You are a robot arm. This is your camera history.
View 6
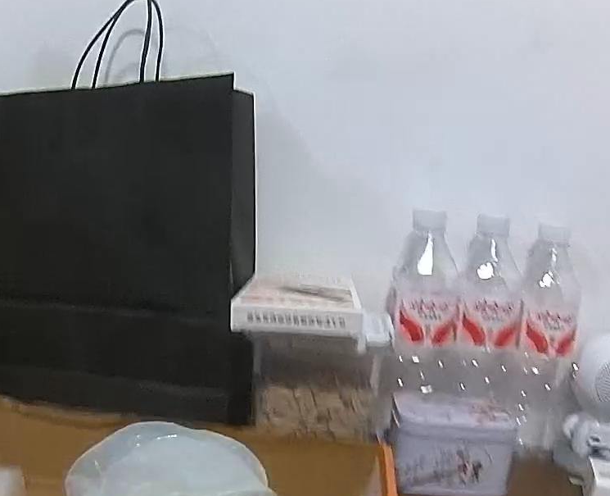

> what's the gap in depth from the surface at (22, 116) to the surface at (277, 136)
8.4 cm
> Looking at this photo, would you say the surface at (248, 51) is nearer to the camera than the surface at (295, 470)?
no
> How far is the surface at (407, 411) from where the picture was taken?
47.8 cm
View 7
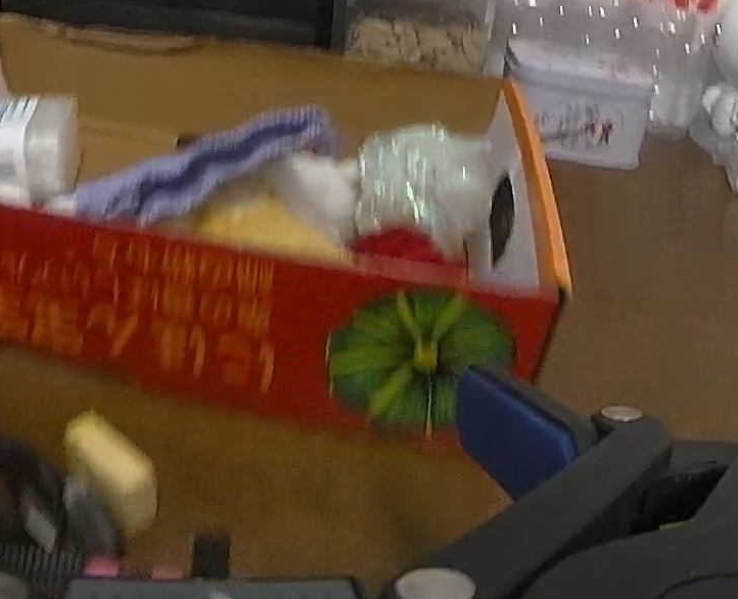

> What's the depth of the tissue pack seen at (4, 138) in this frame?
32.6 cm
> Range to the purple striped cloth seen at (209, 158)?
24.9 cm
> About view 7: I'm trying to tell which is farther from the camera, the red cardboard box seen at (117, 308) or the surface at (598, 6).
the surface at (598, 6)
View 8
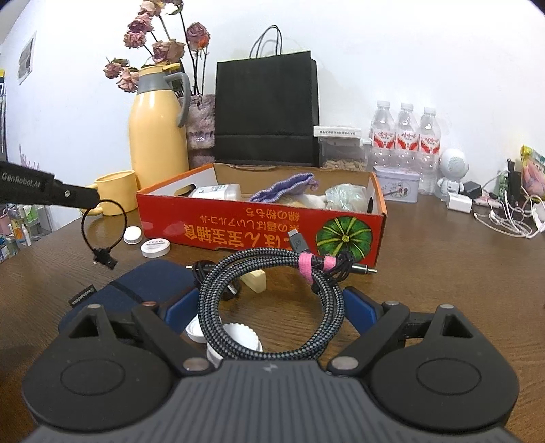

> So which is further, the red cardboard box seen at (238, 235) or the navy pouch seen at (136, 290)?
the red cardboard box
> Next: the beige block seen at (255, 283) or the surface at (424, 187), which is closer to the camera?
the beige block seen at (255, 283)
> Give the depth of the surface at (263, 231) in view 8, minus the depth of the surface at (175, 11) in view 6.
-31.5 cm
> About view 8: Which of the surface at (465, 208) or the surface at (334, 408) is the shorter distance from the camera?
the surface at (334, 408)
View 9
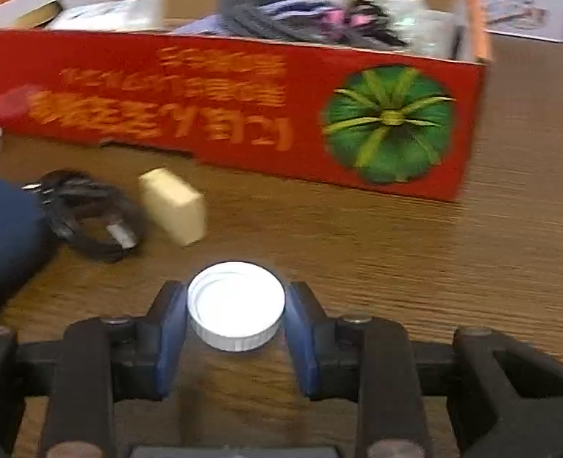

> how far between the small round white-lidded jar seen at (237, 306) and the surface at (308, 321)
3.5 cm
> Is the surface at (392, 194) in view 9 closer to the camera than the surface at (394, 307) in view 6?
yes
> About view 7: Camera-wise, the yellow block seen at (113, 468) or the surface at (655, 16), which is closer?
the yellow block seen at (113, 468)
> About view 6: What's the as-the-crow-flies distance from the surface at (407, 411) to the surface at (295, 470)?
13.1 cm
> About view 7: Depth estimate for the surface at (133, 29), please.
51.2 cm
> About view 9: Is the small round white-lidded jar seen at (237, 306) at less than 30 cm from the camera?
yes
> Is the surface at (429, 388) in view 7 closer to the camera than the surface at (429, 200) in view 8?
yes
